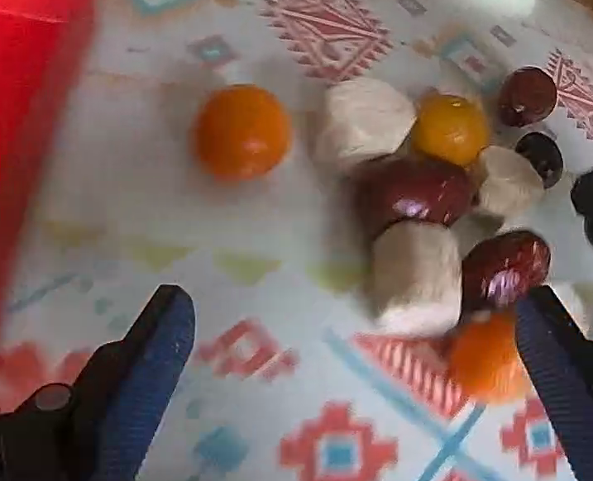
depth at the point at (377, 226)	0.173 m
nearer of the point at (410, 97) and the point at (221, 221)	The point at (221, 221)
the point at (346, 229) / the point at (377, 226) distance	0.018 m
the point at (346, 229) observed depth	0.188 m
